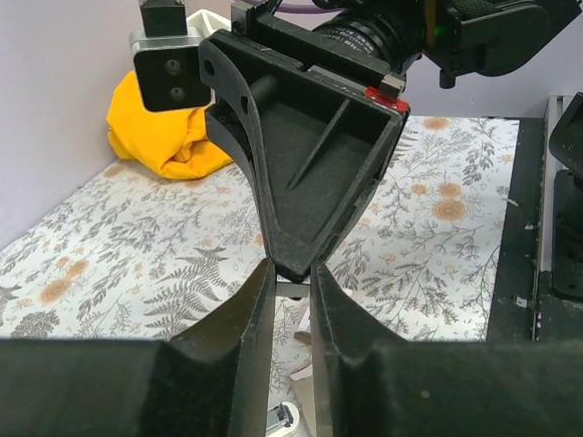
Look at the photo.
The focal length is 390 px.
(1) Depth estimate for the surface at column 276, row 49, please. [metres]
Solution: The depth is 0.187 metres.
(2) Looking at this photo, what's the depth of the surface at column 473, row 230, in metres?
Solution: It's 0.451 metres away.
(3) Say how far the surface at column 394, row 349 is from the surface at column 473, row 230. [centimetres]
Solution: I get 46.4 centimetres.
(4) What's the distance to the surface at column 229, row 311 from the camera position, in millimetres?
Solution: Roughly 94 millimetres.
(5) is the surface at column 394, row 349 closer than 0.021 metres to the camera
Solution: no
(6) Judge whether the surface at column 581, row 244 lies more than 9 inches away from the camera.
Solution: yes
